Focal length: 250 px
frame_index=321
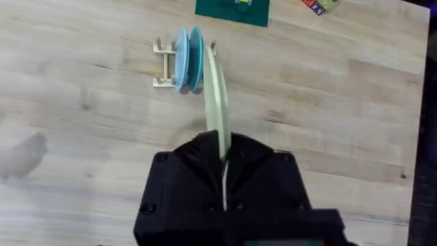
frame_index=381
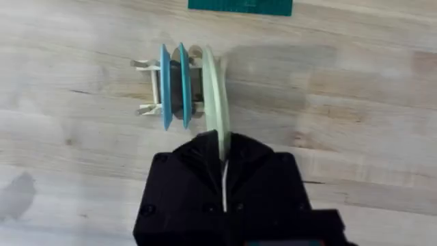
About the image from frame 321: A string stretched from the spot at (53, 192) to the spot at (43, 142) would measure 9.4 centimetres.
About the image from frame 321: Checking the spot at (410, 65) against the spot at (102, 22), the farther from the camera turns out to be the spot at (410, 65).
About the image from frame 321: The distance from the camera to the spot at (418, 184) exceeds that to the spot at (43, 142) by 93.3 centimetres.
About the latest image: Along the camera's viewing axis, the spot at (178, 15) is 38.7 centimetres out.
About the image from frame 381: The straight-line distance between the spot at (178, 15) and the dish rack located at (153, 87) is 11.7 centimetres.
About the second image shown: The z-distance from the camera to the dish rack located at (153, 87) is 39.0 centimetres.
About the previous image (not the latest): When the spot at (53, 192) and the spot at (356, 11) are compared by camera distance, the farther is the spot at (356, 11).
